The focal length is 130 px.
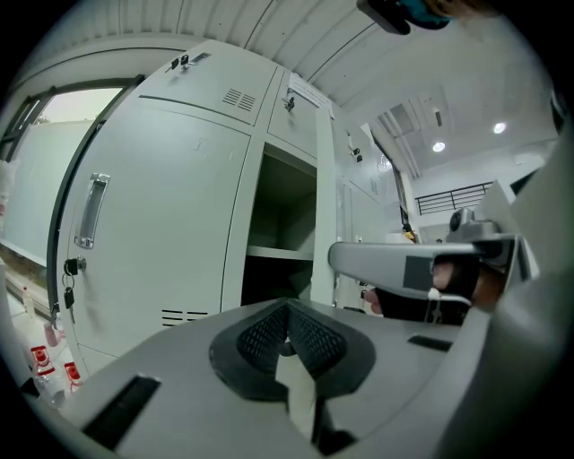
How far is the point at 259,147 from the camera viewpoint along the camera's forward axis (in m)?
0.243

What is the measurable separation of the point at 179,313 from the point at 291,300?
171 millimetres

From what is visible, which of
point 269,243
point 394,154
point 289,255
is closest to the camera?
point 289,255

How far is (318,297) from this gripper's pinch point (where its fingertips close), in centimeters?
2.6

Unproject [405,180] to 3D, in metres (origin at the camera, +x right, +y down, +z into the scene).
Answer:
(4.873, -2.088, 4.302)

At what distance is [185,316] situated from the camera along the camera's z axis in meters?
0.148

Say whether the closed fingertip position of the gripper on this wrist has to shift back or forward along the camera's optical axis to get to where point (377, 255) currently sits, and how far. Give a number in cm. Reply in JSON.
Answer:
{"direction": "back", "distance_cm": 3.0}

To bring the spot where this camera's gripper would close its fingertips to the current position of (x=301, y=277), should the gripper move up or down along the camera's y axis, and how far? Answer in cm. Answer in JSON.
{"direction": "down", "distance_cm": 11.4}

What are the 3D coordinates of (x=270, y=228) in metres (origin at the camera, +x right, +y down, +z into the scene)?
(-0.085, -0.017, 0.702)

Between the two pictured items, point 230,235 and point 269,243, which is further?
point 269,243

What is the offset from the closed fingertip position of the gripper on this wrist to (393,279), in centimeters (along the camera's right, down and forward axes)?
(5.8, -2.4, -4.2)

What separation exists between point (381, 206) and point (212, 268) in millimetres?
692

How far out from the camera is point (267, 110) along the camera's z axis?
0.870 feet

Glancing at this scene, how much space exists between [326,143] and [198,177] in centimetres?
19.1

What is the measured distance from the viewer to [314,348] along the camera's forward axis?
0.067 meters

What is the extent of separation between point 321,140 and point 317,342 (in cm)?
21.2

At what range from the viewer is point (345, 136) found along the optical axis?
45.7 cm

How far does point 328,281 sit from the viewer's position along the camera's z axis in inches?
4.62

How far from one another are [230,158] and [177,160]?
8.7 cm

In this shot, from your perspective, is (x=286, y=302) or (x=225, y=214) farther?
(x=225, y=214)

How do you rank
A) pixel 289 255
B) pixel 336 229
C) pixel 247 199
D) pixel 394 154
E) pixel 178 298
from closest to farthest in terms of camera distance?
1. pixel 336 229
2. pixel 178 298
3. pixel 247 199
4. pixel 289 255
5. pixel 394 154

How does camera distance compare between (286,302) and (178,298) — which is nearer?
(286,302)

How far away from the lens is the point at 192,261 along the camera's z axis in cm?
16.6

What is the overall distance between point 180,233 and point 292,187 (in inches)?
15.55

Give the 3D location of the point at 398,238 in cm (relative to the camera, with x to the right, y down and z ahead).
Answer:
(53.3, 3.1, 53.9)

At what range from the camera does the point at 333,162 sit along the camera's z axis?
0.148m

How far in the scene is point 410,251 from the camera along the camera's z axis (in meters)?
0.062
